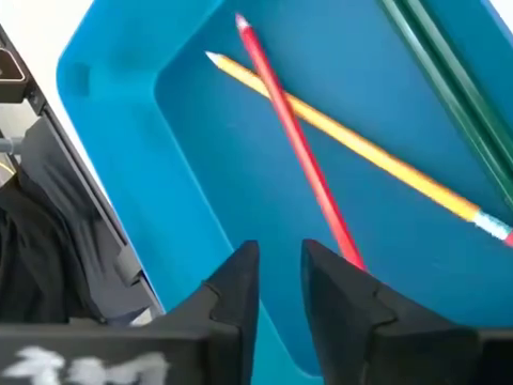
How far is the red pencil @ [266, 73] from the end effector fingertips?
[A] 12 millimeters
[B] 117 millimeters
[C] 55 millimeters
[D] 26 millimeters
B
